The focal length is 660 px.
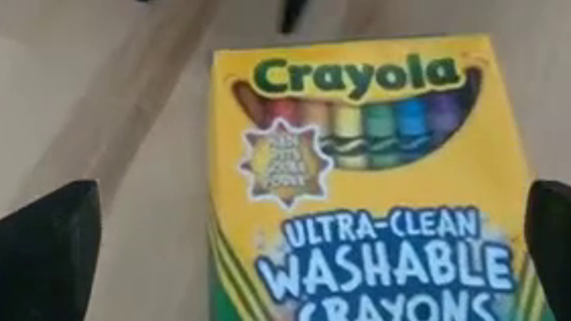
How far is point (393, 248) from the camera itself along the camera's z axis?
0.144 metres

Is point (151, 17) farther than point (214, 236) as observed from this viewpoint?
Yes

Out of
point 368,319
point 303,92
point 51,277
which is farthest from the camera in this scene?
point 303,92

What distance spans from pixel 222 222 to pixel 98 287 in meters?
0.042

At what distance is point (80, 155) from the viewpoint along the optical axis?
0.179m

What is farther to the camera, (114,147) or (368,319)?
(114,147)

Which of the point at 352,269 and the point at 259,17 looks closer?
the point at 352,269

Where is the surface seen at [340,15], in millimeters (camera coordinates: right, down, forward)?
(17, -45, 200)

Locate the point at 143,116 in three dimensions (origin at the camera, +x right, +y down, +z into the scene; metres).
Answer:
(-0.041, -0.013, 0.184)

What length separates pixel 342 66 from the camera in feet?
0.532

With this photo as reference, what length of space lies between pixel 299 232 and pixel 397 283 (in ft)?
0.074

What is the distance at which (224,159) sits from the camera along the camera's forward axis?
15.0cm

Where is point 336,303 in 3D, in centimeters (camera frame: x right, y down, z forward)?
(1.0, 2.9, 13.9)

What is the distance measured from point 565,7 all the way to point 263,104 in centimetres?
10.7

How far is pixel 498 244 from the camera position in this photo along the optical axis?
14.5 cm

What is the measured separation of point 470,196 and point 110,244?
89mm

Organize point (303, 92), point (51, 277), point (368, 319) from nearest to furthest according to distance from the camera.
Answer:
point (51, 277) → point (368, 319) → point (303, 92)

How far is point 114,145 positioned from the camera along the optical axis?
7.11 inches

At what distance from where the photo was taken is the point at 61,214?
9.0 centimetres

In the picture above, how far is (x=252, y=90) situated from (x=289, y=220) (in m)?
0.034

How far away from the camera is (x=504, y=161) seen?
15.2 centimetres

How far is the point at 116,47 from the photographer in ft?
0.638
